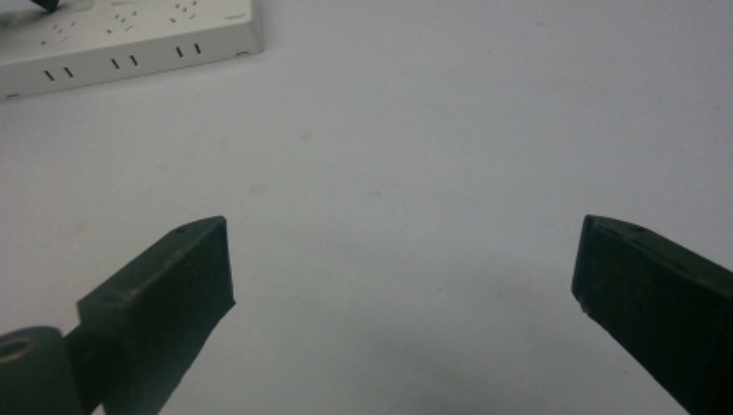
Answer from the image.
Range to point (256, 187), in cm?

19.5 centimetres

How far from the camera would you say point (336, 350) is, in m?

0.139 metres

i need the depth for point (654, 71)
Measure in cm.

22.8 centimetres

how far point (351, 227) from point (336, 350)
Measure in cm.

5.6 centimetres

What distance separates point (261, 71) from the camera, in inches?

10.6 inches

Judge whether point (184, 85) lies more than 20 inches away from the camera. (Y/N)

N

